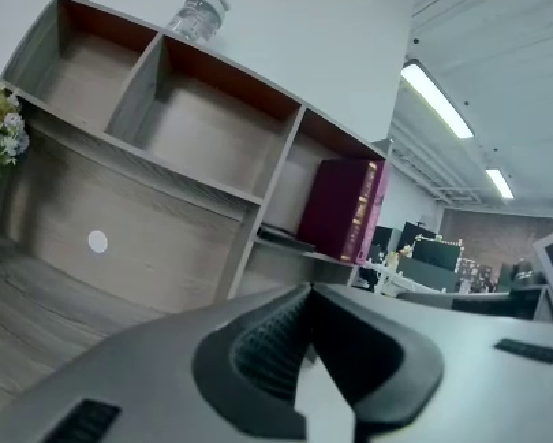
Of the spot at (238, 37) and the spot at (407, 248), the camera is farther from the spot at (407, 248).
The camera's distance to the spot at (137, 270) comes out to 439 millimetres.
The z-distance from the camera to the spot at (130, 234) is 423 millimetres.
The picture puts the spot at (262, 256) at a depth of 524 millimetres.
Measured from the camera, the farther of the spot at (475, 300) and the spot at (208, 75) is the spot at (208, 75).
